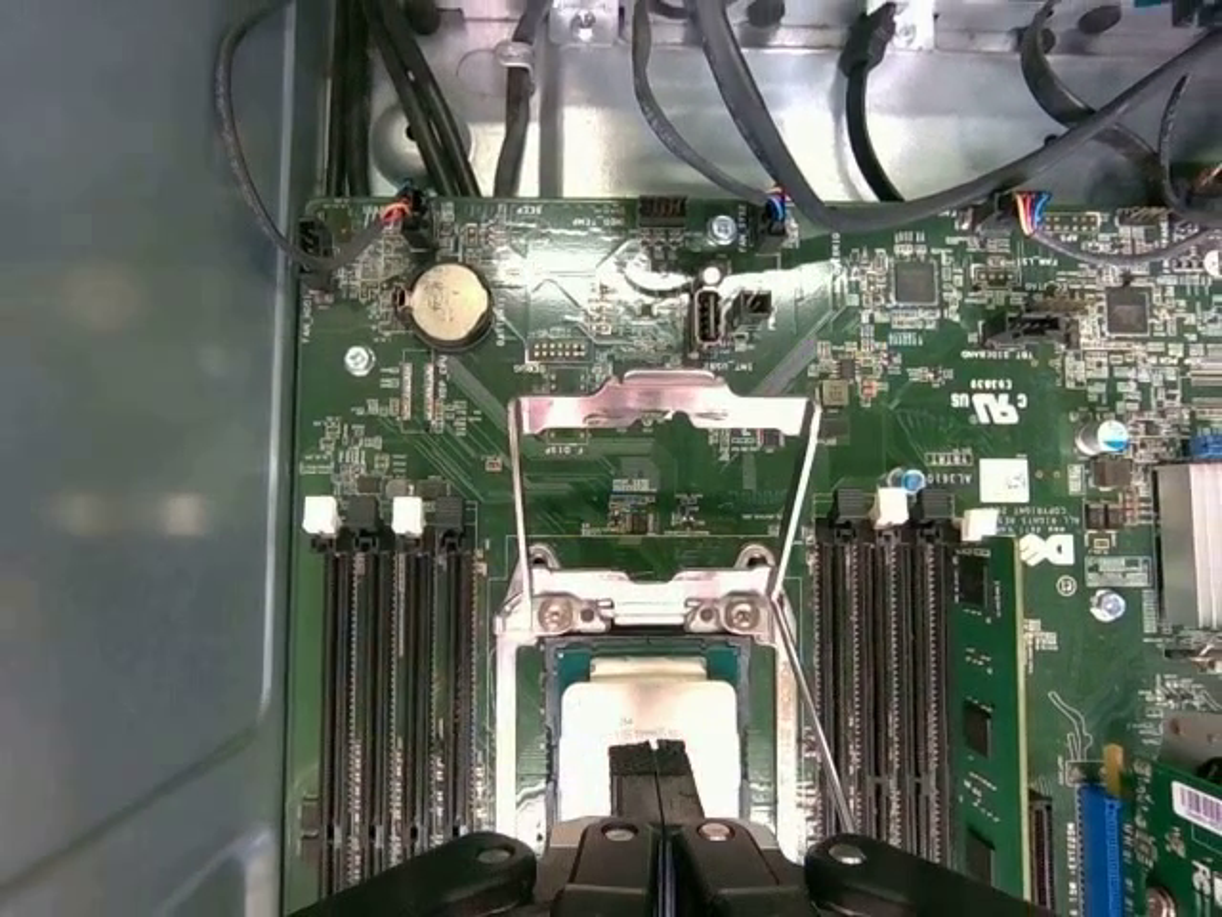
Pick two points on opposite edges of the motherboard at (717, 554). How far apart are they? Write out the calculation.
Physical size ≈ 23.0 cm
Edge pixels: (293, 552), (1209, 558)
Size in pixels = √((1209 - 293)² + (558 - 552)²) = 916 px
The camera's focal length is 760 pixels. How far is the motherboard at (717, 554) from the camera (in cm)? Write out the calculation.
Depth = focal length · physical size / size in pixels = 760 · 23.0 / 916 = 19.1 cm
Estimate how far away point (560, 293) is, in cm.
19.8
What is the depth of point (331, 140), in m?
0.211
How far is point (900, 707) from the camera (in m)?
0.190
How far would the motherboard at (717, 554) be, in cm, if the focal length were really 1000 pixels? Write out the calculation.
Depth = focal length · physical size / size in pixels = 1000 · 23.0 / 916 = 25.1 cm
